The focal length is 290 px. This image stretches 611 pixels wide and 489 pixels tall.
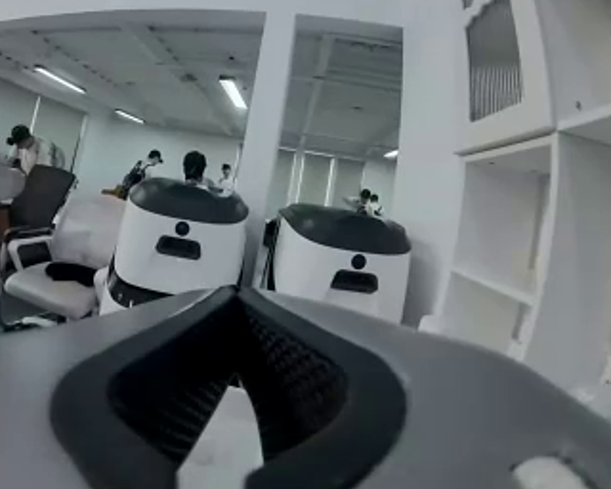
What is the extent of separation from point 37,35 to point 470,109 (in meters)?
4.36

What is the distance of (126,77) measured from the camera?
130.34 inches

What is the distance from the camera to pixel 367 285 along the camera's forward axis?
107.8 centimetres

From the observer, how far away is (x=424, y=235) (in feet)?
4.34

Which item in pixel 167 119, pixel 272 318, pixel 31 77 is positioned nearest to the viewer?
pixel 272 318

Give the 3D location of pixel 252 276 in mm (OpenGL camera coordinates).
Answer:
(-308, -196, -1774)

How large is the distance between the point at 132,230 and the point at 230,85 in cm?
251.5

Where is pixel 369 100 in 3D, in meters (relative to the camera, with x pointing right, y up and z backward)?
(0.925, 1.852, -3.564)

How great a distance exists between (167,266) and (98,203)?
84.1cm

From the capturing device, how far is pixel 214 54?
2.59m

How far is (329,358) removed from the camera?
78mm

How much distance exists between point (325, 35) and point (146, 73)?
9.366 ft

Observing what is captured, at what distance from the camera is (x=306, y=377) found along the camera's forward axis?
8.7cm

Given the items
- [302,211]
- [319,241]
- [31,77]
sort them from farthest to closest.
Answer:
[31,77] → [302,211] → [319,241]

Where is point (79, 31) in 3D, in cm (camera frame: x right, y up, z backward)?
(-248.2, 222.8, -195.8)

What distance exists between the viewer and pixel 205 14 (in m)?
1.53

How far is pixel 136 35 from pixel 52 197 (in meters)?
1.80

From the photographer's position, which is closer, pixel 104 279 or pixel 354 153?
pixel 104 279

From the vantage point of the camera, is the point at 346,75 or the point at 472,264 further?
the point at 346,75

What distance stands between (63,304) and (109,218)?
21.39 inches

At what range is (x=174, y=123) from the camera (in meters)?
5.21

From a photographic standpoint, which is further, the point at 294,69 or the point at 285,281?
the point at 294,69

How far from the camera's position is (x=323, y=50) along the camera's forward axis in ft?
7.05
